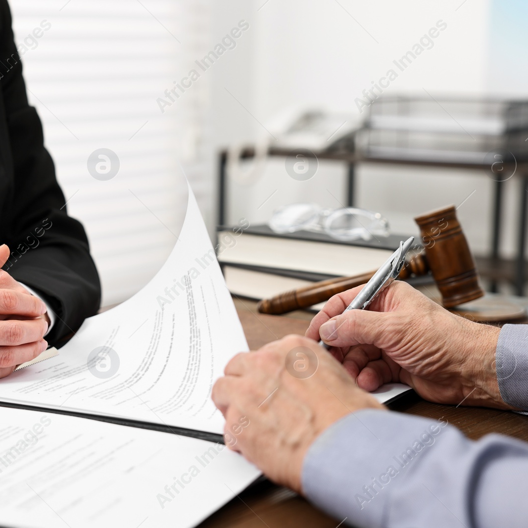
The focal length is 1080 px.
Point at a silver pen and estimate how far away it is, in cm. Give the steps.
Location: (380, 278)
Edges: (323, 345), (413, 237)
Size in pixels = sqrt((413 - 323)^2 + (345 - 237)^2) = 141 px
Actual size ≈ 12.0 cm
Distance from the camera = focal length * actual size / size in pixels = 1080 * 12.0 / 141 = 91.9 cm
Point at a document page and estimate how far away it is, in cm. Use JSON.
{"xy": [143, 348], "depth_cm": 96.7}
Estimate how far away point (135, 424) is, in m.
0.83
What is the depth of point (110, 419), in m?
0.84
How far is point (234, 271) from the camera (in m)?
1.30
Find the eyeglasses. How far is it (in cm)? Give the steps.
Location: (329, 221)
Edges: (272, 216), (389, 227)
Size in pixels = sqrt((389 - 272)^2 + (227 - 216)^2) = 118 px
Actual size ≈ 14.1 cm
Distance from the camera = focal length * actual size / size in pixels = 1080 * 14.1 / 118 = 129.1 cm
